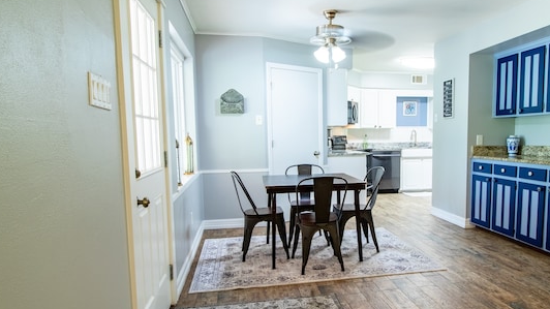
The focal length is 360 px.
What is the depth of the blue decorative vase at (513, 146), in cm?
430.5
